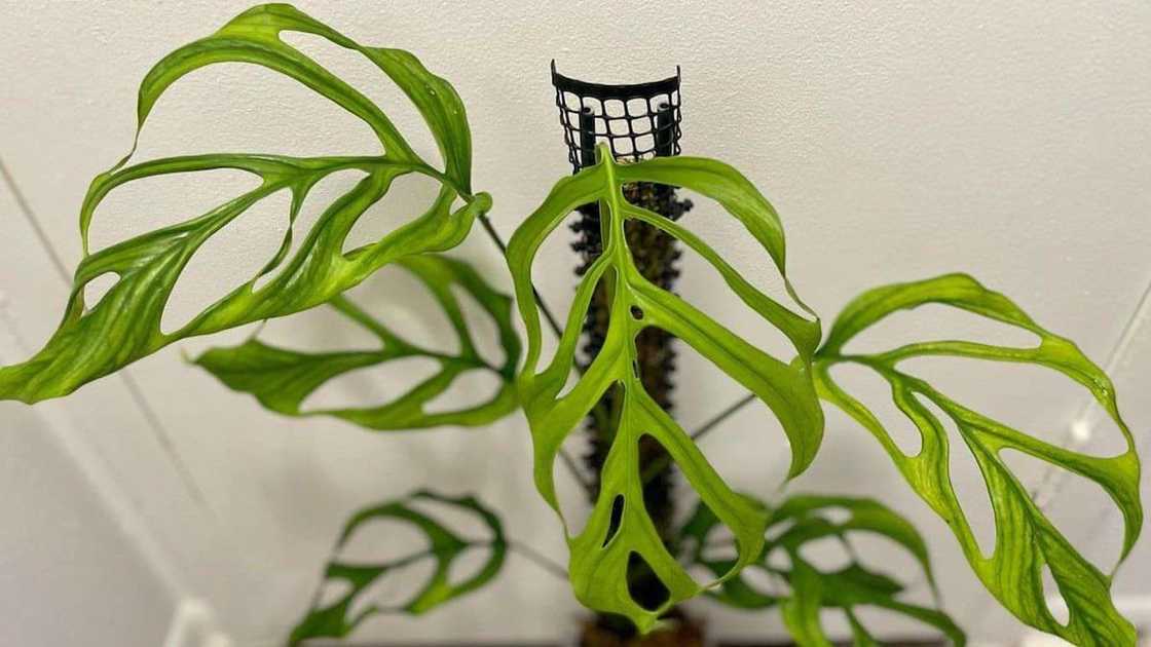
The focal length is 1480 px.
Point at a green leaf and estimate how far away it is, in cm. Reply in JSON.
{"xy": [635, 402], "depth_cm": 66.9}
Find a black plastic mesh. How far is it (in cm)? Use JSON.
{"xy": [653, 256], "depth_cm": 79.0}
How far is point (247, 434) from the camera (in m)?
0.996
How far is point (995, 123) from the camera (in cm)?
80.7
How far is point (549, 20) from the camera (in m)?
0.774
